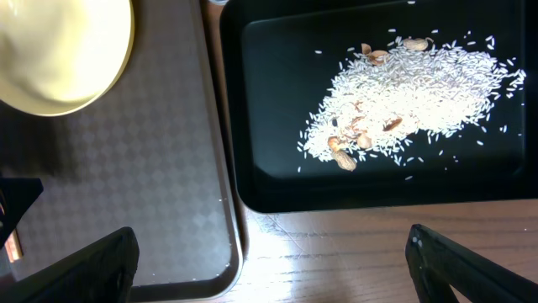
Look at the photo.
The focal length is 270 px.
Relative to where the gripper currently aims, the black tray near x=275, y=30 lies 0in to the right and 3in up.
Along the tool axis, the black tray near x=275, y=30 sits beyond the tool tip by 8in.
